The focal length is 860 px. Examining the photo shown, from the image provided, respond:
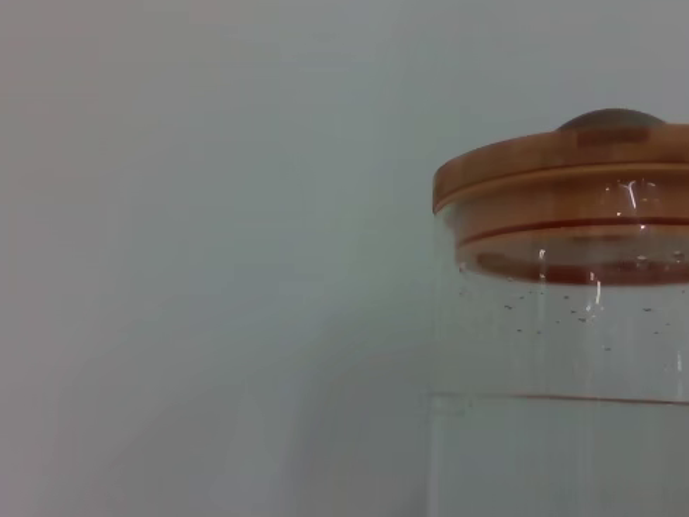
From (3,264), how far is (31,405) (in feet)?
0.237

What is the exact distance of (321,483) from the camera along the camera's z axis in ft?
1.419

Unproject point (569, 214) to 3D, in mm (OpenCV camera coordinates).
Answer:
(78, -15, 295)

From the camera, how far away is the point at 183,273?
17.55 inches

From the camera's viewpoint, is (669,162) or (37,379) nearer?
(669,162)

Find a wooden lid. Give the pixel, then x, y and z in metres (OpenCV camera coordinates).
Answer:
[631,182], at (0.095, -0.025, 0.285)

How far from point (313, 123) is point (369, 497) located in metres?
0.202

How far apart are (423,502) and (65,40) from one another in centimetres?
30.7

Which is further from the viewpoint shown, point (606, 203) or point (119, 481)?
point (119, 481)

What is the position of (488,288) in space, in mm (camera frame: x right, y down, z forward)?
(58, 12, 345)

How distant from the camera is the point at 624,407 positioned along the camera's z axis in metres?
0.299

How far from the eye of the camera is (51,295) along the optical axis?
1.429ft

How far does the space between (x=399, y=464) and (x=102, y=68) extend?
26.1 centimetres

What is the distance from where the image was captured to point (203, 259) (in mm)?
449

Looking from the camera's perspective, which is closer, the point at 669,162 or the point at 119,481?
the point at 669,162

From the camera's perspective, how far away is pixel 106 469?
1.383 ft

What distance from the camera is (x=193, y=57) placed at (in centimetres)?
47.1

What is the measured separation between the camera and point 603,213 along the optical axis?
29.0 centimetres
